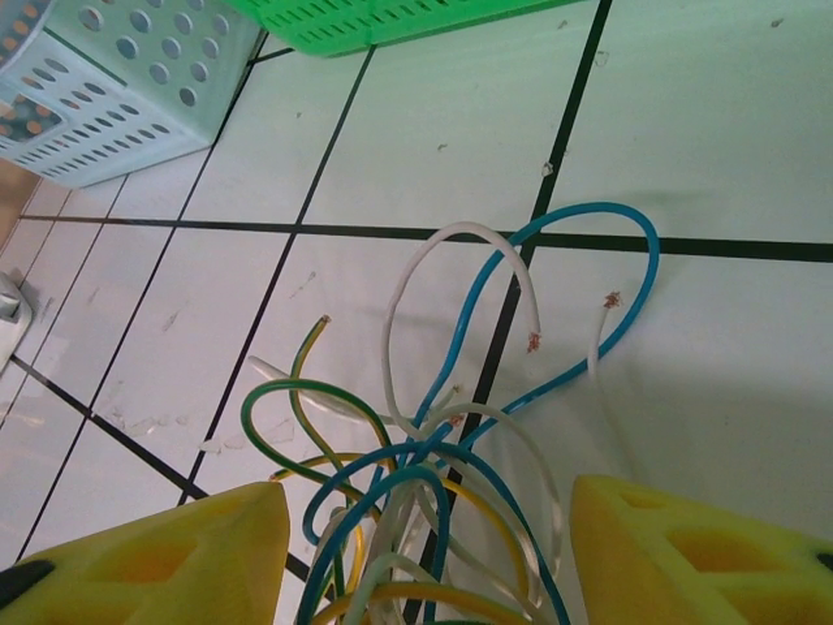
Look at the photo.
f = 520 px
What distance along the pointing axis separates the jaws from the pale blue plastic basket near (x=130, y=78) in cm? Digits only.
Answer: 18.2
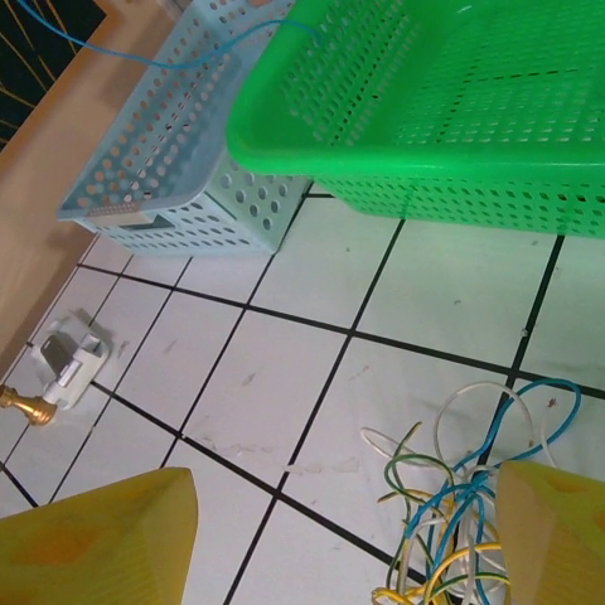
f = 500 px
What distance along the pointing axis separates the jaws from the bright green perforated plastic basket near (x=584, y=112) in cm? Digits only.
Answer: 23.0
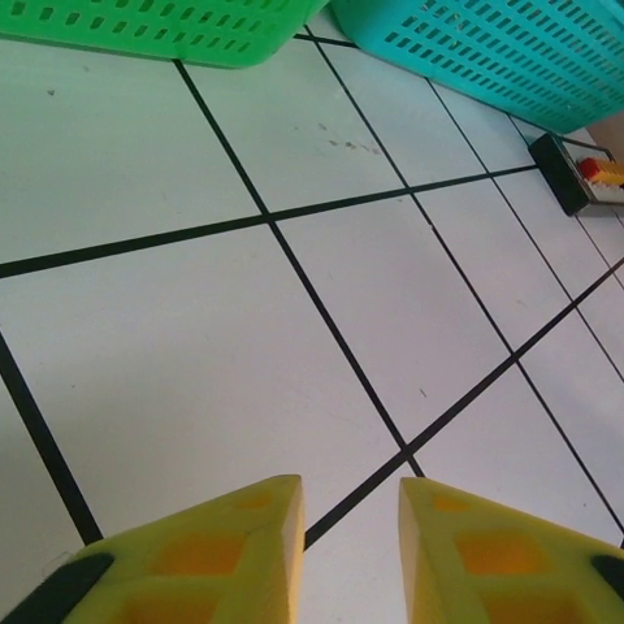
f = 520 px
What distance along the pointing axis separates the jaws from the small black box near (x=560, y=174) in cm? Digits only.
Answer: 33.5
